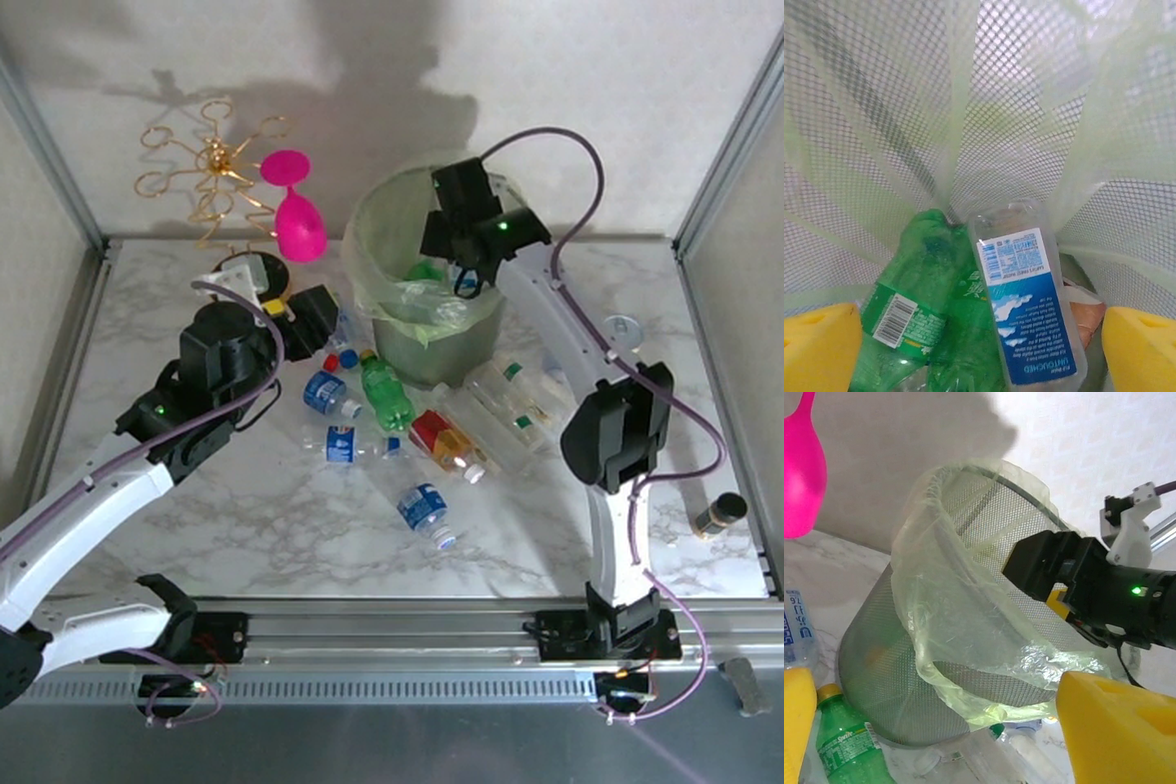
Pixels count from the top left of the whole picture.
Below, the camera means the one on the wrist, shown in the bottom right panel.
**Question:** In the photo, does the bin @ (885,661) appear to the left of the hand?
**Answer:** Yes

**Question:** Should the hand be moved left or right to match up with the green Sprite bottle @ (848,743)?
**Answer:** left

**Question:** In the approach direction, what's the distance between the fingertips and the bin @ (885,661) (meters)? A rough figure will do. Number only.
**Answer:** 0.17

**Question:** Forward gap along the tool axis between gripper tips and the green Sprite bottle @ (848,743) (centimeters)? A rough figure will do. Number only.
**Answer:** 14

